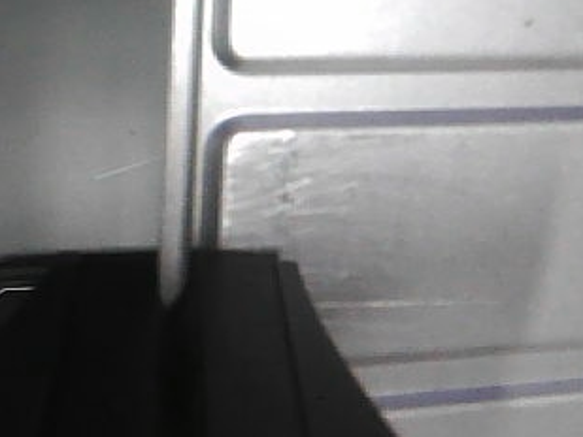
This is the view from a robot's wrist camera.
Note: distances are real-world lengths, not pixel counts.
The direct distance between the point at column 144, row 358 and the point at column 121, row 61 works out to 35.8 inches.
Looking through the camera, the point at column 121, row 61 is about 38.3 inches away.
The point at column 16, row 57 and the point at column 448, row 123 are 32.5 inches apart.
